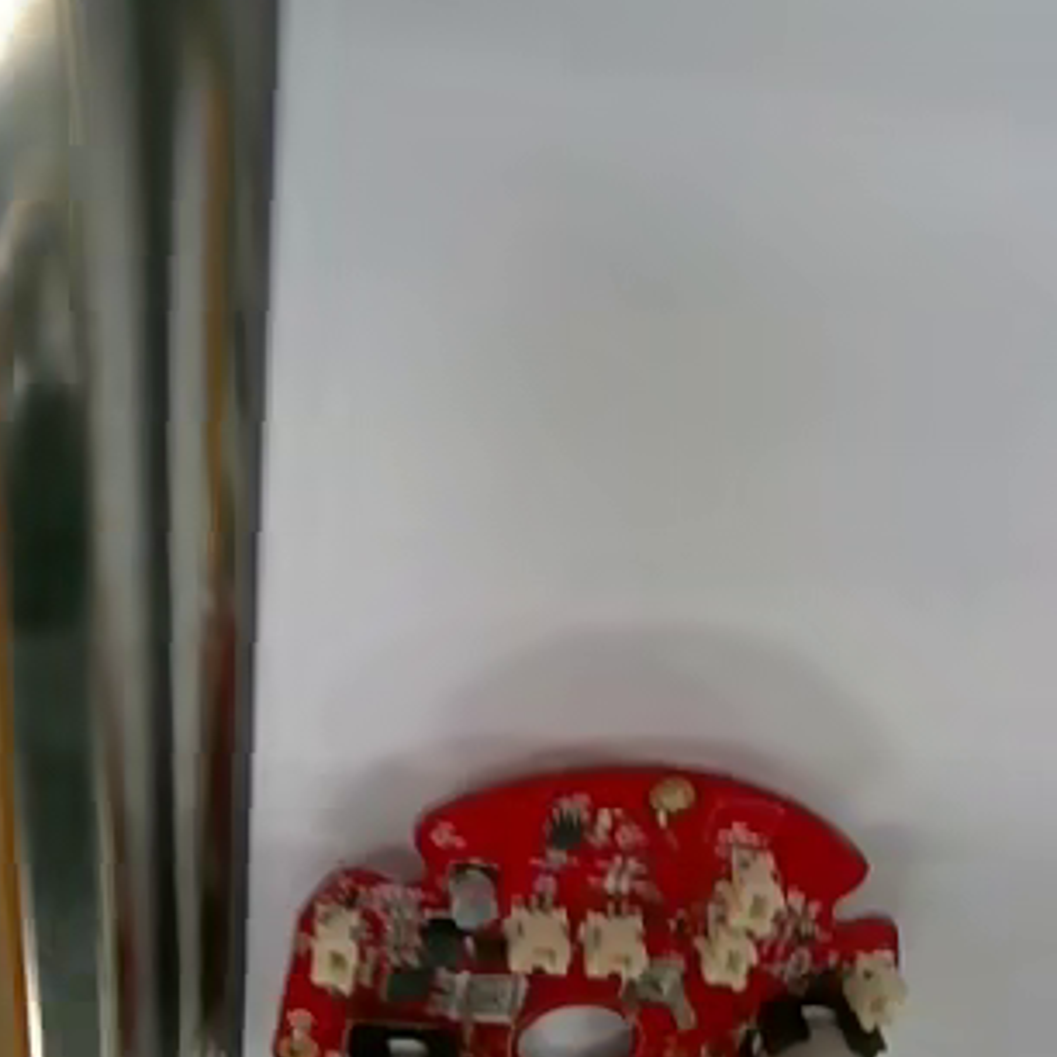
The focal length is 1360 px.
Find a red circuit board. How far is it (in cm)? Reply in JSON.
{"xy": [685, 910], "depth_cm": 19.2}
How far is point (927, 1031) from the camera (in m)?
0.23
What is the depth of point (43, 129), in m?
0.13
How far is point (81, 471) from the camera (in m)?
0.14
